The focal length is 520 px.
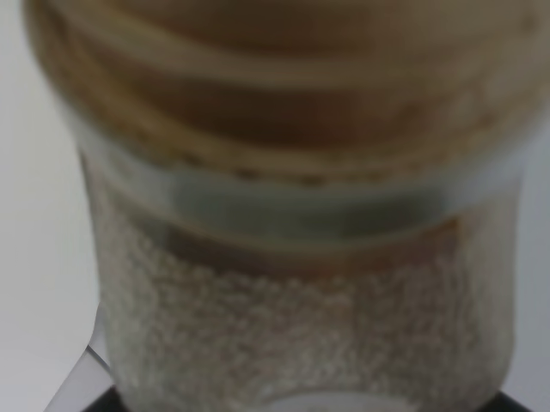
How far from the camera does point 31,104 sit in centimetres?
16.0

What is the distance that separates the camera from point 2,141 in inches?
6.17

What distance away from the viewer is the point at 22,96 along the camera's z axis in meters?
0.16

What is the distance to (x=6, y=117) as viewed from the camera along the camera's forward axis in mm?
154

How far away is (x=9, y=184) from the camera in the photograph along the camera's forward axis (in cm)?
16.9

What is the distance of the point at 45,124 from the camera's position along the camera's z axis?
16.8cm

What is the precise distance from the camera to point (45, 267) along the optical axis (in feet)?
0.67

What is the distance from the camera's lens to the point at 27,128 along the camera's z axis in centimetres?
16.2

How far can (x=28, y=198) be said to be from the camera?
17.9 cm
